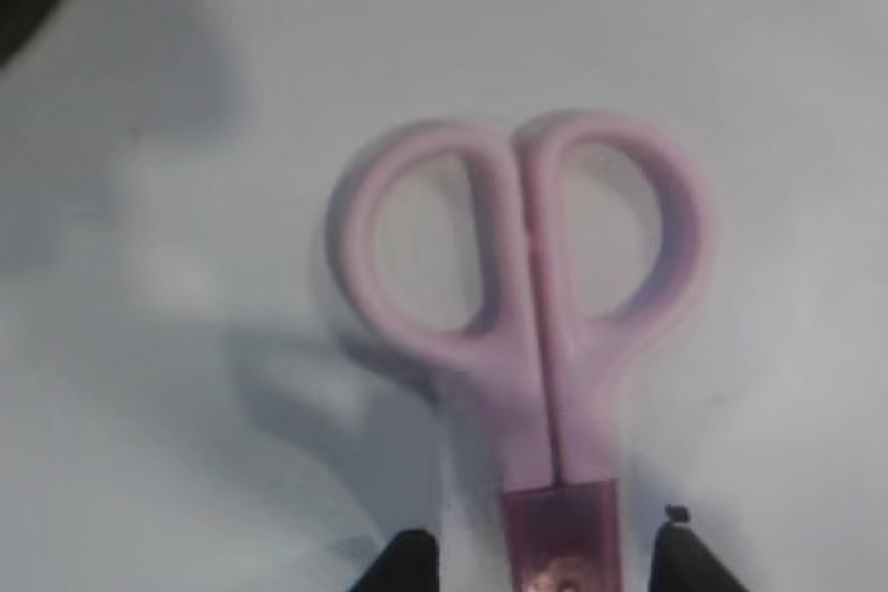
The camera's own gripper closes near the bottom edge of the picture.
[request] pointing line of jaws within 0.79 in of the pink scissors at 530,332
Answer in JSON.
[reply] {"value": false}
